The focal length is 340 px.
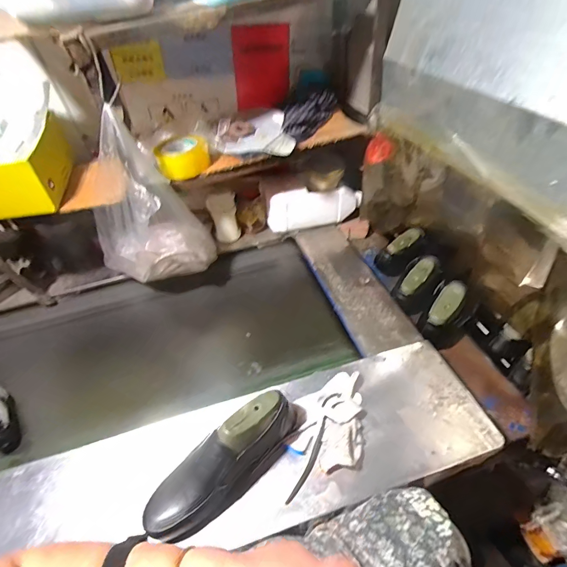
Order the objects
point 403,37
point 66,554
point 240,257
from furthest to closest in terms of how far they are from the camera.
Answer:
point 240,257 → point 403,37 → point 66,554

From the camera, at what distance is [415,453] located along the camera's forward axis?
55.8cm

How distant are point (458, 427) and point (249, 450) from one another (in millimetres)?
352

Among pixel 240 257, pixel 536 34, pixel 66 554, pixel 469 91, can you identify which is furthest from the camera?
pixel 240 257

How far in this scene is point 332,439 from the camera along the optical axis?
22.68 inches

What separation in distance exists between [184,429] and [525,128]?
0.727 m

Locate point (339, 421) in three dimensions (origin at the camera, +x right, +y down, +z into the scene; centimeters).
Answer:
(9.7, 23.9, 59.5)

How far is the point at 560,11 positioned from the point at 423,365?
559mm

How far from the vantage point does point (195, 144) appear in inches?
32.14

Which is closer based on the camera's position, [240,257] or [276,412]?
[276,412]

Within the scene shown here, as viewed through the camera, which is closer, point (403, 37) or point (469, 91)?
point (469, 91)

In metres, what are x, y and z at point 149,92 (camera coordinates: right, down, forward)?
(-0.349, -0.497, 0.894)

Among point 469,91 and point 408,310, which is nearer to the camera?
point 469,91

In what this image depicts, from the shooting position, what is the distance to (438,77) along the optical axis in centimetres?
63.1

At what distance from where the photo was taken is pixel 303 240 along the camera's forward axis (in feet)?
3.424

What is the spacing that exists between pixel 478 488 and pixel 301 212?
952mm

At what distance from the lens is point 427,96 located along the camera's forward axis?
2.188 feet

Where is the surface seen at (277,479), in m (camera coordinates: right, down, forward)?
(-0.010, 0.312, 0.547)

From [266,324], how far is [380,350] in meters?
0.256

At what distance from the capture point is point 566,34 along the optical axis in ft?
1.430

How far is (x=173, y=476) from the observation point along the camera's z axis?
524 mm

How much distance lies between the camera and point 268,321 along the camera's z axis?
79.4 centimetres

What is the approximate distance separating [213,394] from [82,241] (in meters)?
0.608
